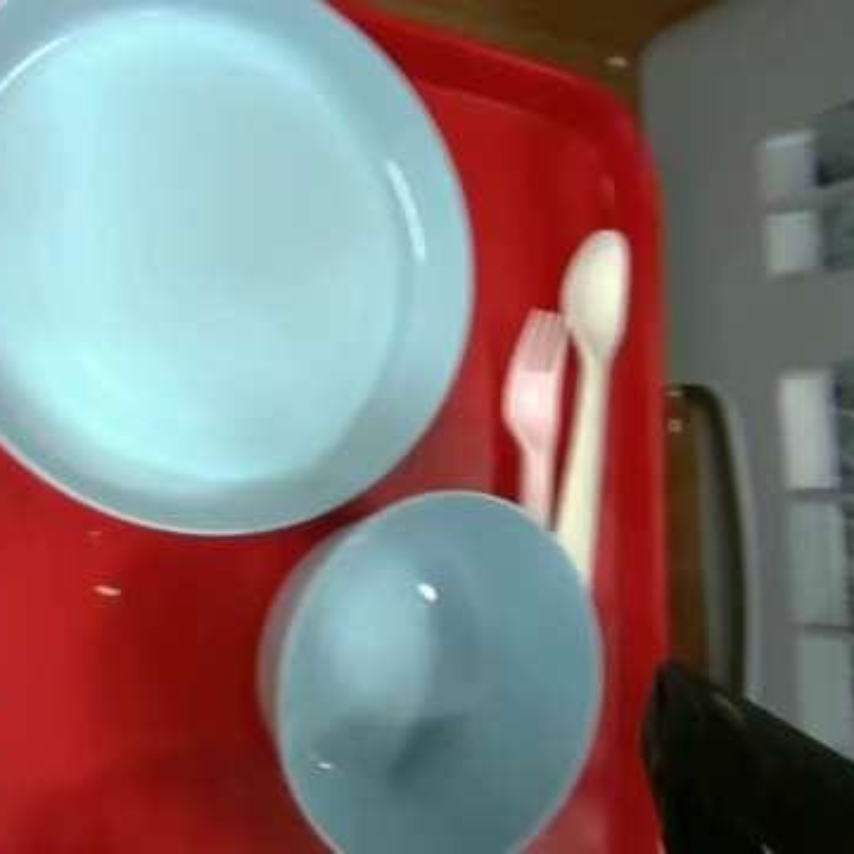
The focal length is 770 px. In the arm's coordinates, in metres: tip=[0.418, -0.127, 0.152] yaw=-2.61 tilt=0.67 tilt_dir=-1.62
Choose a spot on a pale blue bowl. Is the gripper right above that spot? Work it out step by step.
Pale blue bowl: pixel (430, 653)
Where the gripper would land: (106, 577)
Error right in the image ≈ 0.118 m
Error up in the image ≈ -0.031 m
Image right, in the arm's axes = (cos(yaw), sin(yaw)) = (cos(-2.61), sin(-2.61)) = (-0.862, -0.507)
Image up, in the arm's axes = (-sin(yaw), cos(yaw)) = (0.507, -0.862)
Move = error right × image right + error up × image up = 0.118 × (-0.862, -0.507) + (-0.031) × (0.507, -0.862) = (-0.117, -0.033) m
Target = tip + move = (0.418, -0.127) + (-0.117, -0.033) = (0.301, -0.160) m
Length of the move = √((-0.117)² + (-0.033)²) = 0.122 m
Lined up (within 0.02 m)? 0.122 ≥ 0.02, so no
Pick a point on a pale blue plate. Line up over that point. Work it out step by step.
Pale blue plate: pixel (186, 224)
Where the gripper would land: (106, 577)
Error right in the image ≈ 0.021 m
Error up in the image ≈ 0.116 m
Image right, in the arm's axes = (cos(yaw), sin(yaw)) = (cos(-2.61), sin(-2.61)) = (-0.862, -0.507)
Image up, in the arm's axes = (-sin(yaw), cos(yaw)) = (0.507, -0.862)
Move = error right × image right + error up × image up = 0.021 × (-0.862, -0.507) + 0.116 × (0.507, -0.862) = (0.041, -0.111) m
Target = tip + move = (0.418, -0.127) + (0.041, -0.111) = (0.459, -0.238) m
Length of the move = √(0.041² + (-0.111)²) = 0.118 m
Lined up already (within 0.02 m)? 0.118 ≥ 0.02, so no
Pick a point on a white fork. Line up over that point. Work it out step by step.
White fork: pixel (534, 378)
Where the gripper would land: (106, 577)
Error right in the image ≈ 0.163 m
Error up in the image ≈ 0.075 m
Image right, in the arm's axes = (cos(yaw), sin(yaw)) = (cos(-2.61), sin(-2.61)) = (-0.862, -0.507)
Image up, in the arm's axes = (-sin(yaw), cos(yaw)) = (0.507, -0.862)
Move = error right × image right + error up × image up = 0.163 × (-0.862, -0.507) + 0.075 × (0.507, -0.862) = (-0.102, -0.147) m
Target = tip + move = (0.418, -0.127) + (-0.102, -0.147) = (0.316, -0.274) m
Length of the move = √((-0.102)² + (-0.147)²) = 0.179 m
Lined up already (within 0.02 m)? 0.179 ≥ 0.02, so no
